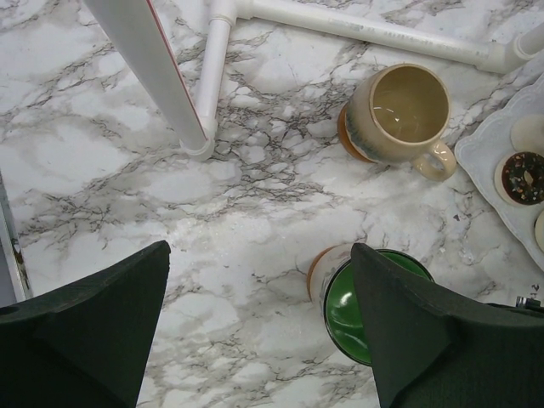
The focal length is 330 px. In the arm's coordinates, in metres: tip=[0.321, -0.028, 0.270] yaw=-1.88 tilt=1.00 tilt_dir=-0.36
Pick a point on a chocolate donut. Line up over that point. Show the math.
Chocolate donut: pixel (520, 180)
Where the gripper would land: (254, 250)
Offset right in the image ≈ 0.320 m
Offset up in the image ≈ 0.081 m
Image right, in the arm's axes = (cos(yaw), sin(yaw)) = (cos(-1.88), sin(-1.88)) = (-0.304, -0.953)
Image up, in the arm's axes = (-sin(yaw), cos(yaw)) = (0.953, -0.304)
Move = offset right × image right + offset up × image up = 0.320 × (-0.304, -0.953) + 0.081 × (0.953, -0.304) = (-0.020, -0.330) m
Target = tip + move = (0.321, -0.028) + (-0.020, -0.330) = (0.301, -0.358) m
Distance to move = √((-0.020)² + (-0.330)²) = 0.331 m
Lined up to begin with (within 0.02 m)? 0.331 ≥ 0.02, so no
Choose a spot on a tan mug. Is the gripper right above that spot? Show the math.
Tan mug: pixel (393, 119)
Where the gripper would land: (254, 250)
Offset right in the image ≈ 0.167 m
Offset up in the image ≈ 0.155 m
Image right, in the arm's axes = (cos(yaw), sin(yaw)) = (cos(-1.88), sin(-1.88)) = (-0.304, -0.953)
Image up, in the arm's axes = (-sin(yaw), cos(yaw)) = (0.953, -0.304)
Move = offset right × image right + offset up × image up = 0.167 × (-0.304, -0.953) + 0.155 × (0.953, -0.304) = (0.097, -0.206) m
Target = tip + move = (0.321, -0.028) + (0.097, -0.206) = (0.418, -0.234) m
Distance to move = √(0.097² + (-0.206)²) = 0.228 m
Lined up (within 0.02 m)? 0.228 ≥ 0.02, so no
